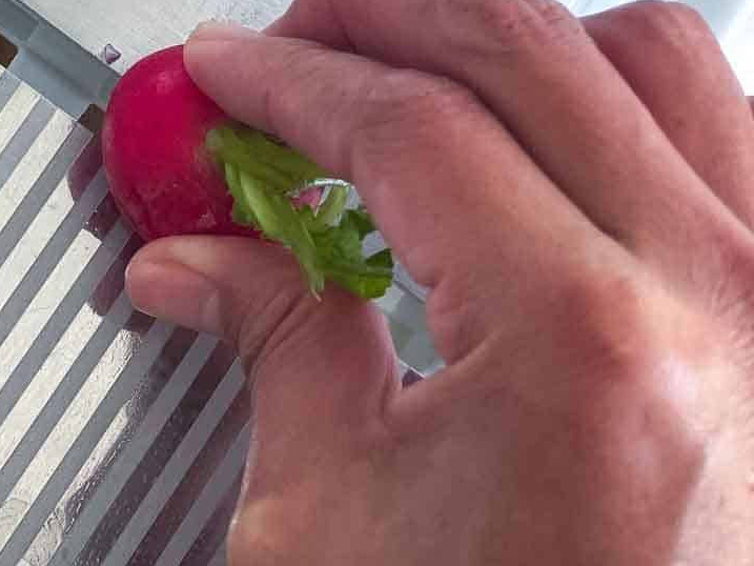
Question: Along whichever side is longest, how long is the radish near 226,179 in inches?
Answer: around 2 inches

